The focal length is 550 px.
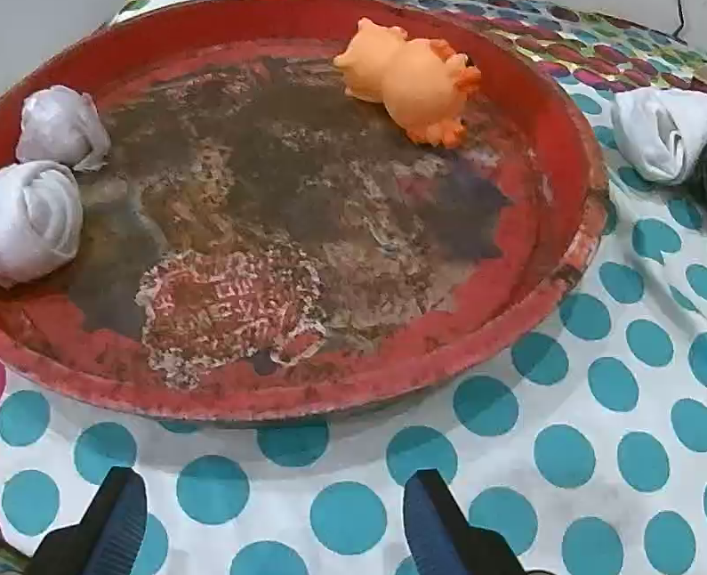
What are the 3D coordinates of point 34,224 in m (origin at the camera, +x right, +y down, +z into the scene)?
(-0.127, -0.027, 0.192)

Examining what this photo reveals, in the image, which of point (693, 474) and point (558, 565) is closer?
point (558, 565)

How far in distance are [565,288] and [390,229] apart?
0.093 metres

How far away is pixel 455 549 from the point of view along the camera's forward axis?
8.5cm

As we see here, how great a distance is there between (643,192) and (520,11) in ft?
0.827

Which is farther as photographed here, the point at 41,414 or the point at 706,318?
the point at 706,318

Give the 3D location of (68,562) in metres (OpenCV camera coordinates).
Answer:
(-0.045, 0.045, 0.072)

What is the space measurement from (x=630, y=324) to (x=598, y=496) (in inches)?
3.23

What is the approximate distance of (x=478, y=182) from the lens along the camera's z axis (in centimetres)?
27.1

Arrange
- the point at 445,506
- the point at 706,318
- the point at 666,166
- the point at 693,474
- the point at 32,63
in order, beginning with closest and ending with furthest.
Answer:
the point at 445,506 < the point at 693,474 < the point at 706,318 < the point at 666,166 < the point at 32,63

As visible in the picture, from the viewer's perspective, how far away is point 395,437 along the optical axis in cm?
18.3

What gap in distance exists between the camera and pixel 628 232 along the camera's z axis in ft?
0.804

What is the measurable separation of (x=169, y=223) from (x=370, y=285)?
0.325ft

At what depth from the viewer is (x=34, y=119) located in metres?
0.236

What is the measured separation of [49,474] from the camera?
0.164 m

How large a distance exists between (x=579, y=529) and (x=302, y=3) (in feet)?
1.175

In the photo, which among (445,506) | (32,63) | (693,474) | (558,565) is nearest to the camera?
(445,506)

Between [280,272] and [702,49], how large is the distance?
0.519 meters

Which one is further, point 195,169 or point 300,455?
point 195,169

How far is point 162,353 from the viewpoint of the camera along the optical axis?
19.8 cm

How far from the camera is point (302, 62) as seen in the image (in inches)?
13.74

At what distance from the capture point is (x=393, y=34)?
28.0cm

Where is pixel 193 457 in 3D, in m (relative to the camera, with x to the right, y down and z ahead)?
(-0.054, 0.058, 0.174)
